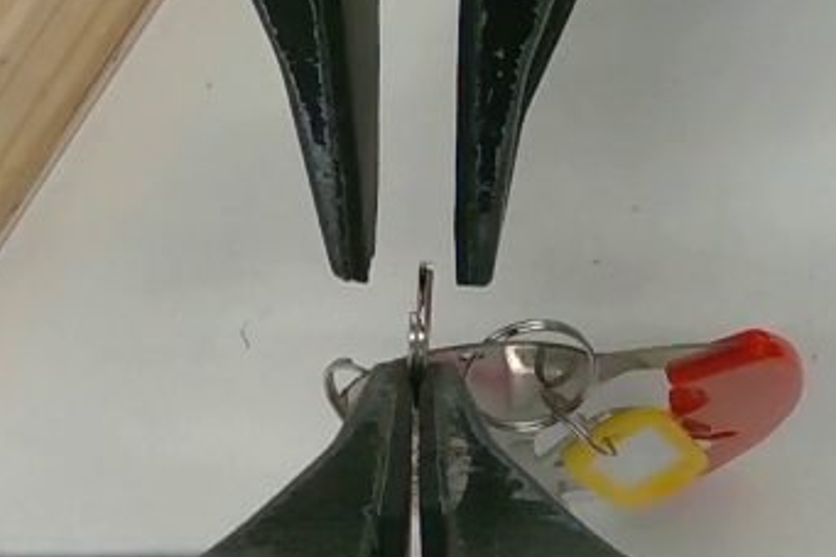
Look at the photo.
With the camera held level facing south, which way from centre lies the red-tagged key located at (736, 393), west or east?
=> west
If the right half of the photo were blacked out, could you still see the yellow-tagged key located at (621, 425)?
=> no
